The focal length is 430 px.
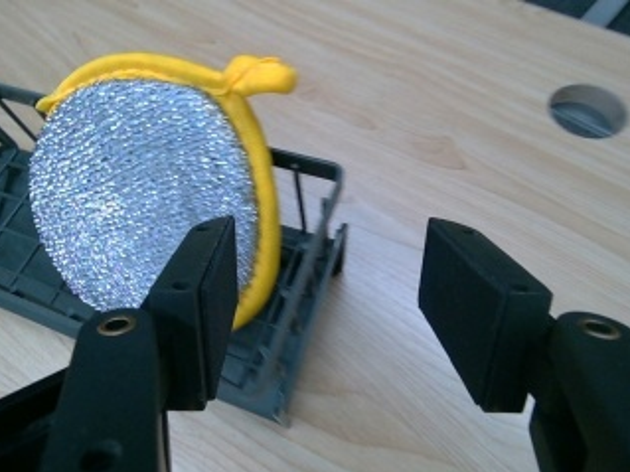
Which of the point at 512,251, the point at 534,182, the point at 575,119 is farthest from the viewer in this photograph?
the point at 575,119

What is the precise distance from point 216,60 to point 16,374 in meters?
0.265

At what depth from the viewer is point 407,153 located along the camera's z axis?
0.965ft

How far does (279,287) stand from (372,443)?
9.0 cm

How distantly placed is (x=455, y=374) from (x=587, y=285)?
9.3cm

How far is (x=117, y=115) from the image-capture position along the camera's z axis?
16.1 cm

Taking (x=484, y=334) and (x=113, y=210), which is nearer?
(x=484, y=334)

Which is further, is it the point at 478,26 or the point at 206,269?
the point at 478,26

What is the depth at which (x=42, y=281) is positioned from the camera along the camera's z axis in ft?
0.793

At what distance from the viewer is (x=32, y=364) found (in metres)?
0.239

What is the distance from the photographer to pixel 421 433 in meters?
0.215

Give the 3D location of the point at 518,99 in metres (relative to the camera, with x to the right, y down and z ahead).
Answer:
(0.144, -0.097, 0.310)

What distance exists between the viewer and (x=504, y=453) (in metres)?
0.209

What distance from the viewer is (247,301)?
0.176 metres

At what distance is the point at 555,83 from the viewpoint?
315 millimetres

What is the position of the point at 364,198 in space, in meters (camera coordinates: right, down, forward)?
(0.032, -0.024, 0.280)

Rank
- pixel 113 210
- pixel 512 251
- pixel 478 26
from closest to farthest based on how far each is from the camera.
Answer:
pixel 113 210 < pixel 512 251 < pixel 478 26

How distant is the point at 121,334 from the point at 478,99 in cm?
30.9

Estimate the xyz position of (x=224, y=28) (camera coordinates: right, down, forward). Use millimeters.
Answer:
(-79, -179, 366)

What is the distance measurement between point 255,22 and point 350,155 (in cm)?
16.4

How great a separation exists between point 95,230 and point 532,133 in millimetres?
276

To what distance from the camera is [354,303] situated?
24.7 centimetres

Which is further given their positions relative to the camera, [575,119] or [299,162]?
[575,119]
